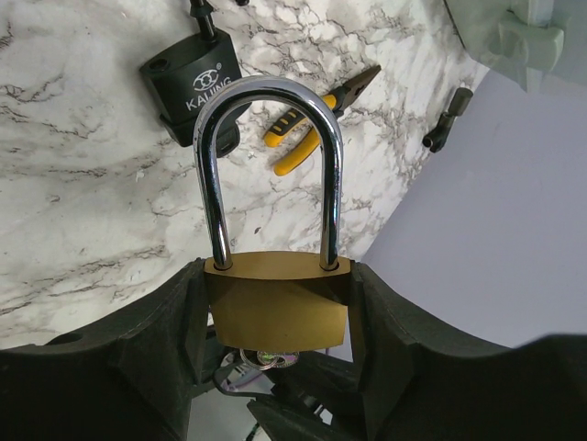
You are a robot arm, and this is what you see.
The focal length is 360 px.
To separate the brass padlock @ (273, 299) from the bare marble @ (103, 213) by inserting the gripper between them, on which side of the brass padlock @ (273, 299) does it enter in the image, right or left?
left
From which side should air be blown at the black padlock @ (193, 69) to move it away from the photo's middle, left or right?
right
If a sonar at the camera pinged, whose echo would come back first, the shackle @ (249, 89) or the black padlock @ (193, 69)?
the shackle
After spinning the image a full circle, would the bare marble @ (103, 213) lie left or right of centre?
left
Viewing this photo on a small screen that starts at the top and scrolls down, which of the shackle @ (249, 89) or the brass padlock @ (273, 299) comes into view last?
the brass padlock
